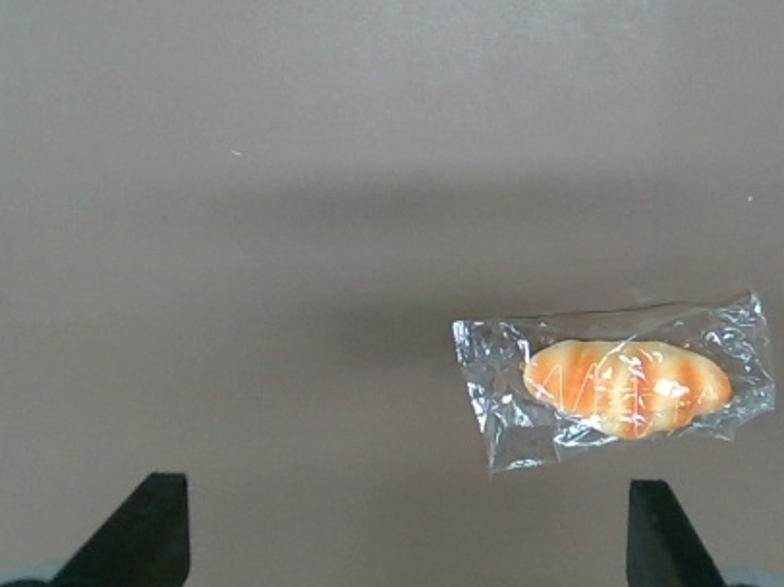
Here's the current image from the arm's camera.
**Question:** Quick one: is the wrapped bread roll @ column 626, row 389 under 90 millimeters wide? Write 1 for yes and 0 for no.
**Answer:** 1

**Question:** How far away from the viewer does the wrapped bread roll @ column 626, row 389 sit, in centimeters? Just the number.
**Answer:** 47.3

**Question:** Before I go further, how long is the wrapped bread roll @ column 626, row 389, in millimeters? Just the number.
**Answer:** 132

